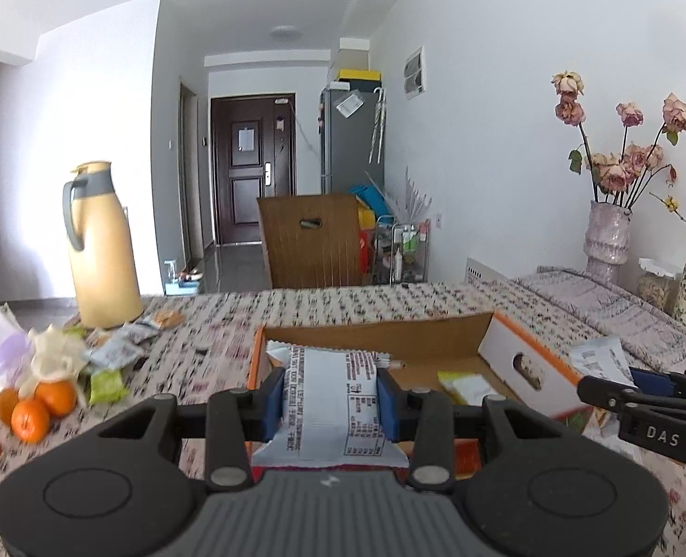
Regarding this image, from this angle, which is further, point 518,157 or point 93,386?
point 518,157

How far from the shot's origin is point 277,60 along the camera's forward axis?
12.527 ft

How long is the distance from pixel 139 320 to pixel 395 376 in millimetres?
458

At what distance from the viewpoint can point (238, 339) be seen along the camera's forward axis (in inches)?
20.78

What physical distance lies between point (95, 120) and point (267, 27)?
6.951 feet

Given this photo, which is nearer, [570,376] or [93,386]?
[570,376]

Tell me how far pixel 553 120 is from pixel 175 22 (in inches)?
129.54

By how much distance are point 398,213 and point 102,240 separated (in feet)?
8.08

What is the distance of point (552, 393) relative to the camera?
322 mm

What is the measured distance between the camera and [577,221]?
0.95 metres

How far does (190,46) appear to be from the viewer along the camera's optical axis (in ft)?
9.79

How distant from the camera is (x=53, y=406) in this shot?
0.28 meters

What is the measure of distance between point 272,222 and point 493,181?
1.00 meters

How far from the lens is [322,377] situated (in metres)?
0.13

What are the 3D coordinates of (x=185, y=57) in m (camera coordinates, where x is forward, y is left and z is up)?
(2.893, 1.653, 2.401)

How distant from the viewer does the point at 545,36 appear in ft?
2.89

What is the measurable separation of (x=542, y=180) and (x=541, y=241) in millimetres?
233

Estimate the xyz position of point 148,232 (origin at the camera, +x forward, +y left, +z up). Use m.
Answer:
(2.447, 1.542, 0.379)

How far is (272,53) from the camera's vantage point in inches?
148.50

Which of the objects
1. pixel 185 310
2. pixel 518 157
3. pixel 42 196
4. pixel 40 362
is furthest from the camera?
pixel 42 196

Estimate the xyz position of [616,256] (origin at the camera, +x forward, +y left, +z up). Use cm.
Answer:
(67.4, -69.0, 6.3)

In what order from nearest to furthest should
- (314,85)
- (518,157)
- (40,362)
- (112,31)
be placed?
(40,362), (518,157), (112,31), (314,85)
